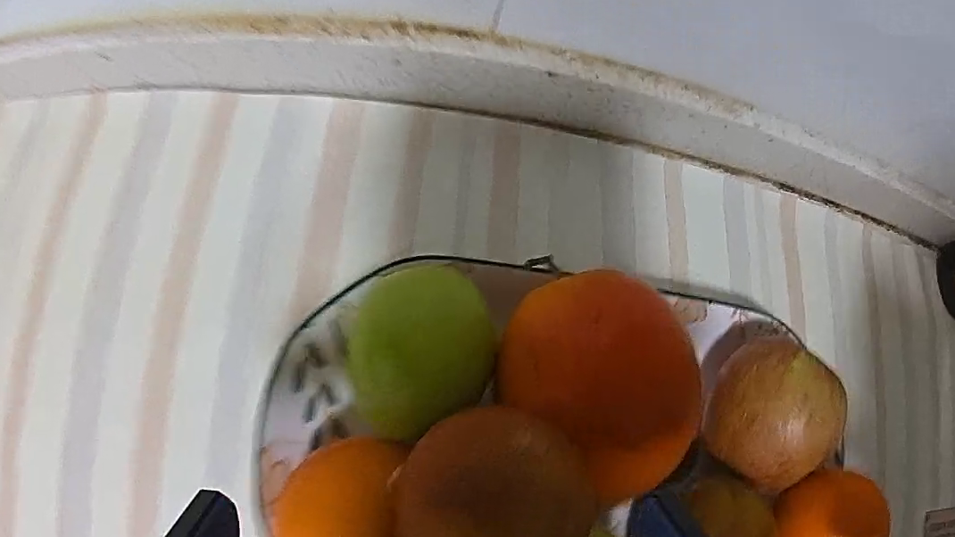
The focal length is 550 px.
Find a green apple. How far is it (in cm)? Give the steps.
Pixel: (421, 348)
Edges: (352, 386), (487, 307)
Span in pixels = sqrt((487 - 352)^2 + (386 - 307)^2) = 156 px
Actual span ≈ 5.3 cm
Depth = focal length * actual span / span in pixels = 550 * 5.3 / 156 = 18.7 cm
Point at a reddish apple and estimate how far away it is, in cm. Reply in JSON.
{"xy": [774, 410], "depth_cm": 18.7}
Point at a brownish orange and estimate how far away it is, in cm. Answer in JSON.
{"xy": [493, 504], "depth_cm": 12.7}
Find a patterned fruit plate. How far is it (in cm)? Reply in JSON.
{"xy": [287, 397], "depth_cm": 20.2}
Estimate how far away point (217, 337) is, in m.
0.227
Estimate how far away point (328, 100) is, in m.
0.256
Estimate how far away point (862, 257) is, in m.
0.284
